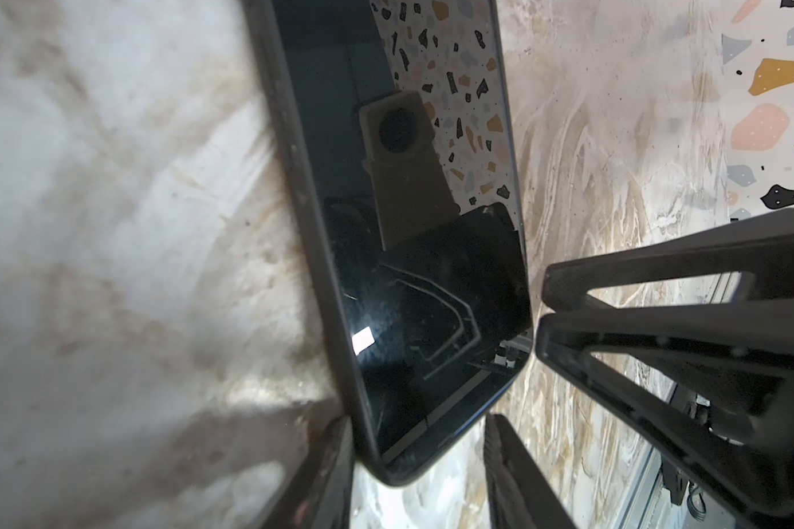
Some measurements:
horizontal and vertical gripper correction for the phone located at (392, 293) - 0.2 inches to the left, then 1.0 inches up
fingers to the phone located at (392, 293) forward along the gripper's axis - 0.9 inches
